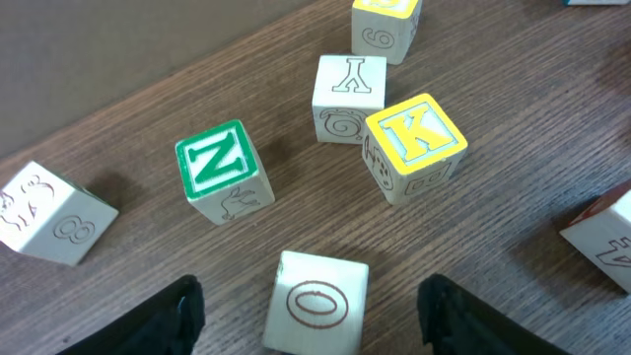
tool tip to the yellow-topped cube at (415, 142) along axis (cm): 5
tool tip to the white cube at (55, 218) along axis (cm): 4
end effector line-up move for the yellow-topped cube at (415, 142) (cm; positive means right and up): (+4, +3)
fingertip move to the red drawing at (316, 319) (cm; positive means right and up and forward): (+0, -1, +0)
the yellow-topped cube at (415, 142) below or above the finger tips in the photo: above
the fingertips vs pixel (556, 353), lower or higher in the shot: higher
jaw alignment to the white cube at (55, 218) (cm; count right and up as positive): (-10, +0)
